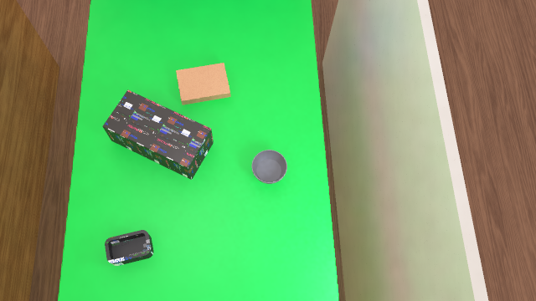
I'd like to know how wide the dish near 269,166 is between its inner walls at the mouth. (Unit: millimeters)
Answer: ~75 mm
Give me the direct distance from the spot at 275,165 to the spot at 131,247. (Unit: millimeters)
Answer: ~357 mm
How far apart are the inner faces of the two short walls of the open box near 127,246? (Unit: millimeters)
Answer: ~76 mm
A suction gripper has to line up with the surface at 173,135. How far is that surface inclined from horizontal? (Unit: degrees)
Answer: ~0°
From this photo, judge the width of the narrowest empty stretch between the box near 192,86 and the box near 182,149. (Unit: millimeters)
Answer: ~52 mm
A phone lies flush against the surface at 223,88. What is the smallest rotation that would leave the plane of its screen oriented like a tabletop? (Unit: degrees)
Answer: ~0°
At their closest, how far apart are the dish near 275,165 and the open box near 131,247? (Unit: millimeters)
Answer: ~256 mm
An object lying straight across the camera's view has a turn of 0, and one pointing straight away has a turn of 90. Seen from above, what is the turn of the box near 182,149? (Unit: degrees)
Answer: ~26°
